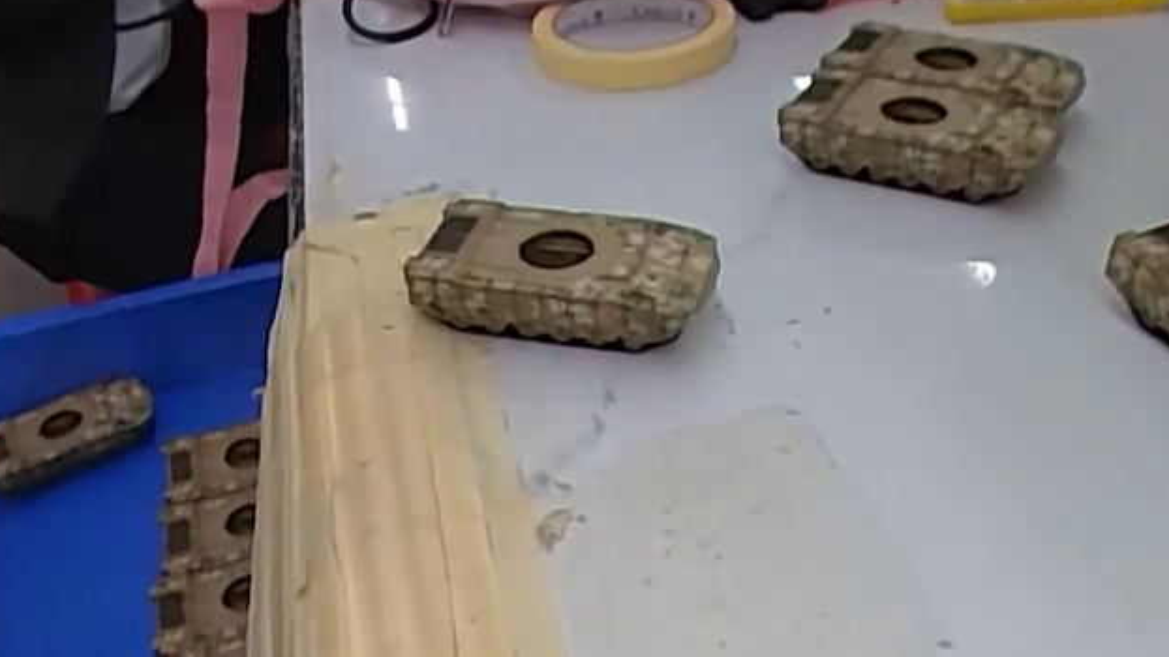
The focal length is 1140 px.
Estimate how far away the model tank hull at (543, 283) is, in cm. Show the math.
Edges: (409, 258), (711, 293)
Physical size ≈ 10.2 cm
Apparent size = √((711 - 409)² + (293 - 258)²) = 304 px
Depth = focal length × physical size / apparent size = 1140 × 10.2 / 304 = 38.2 cm
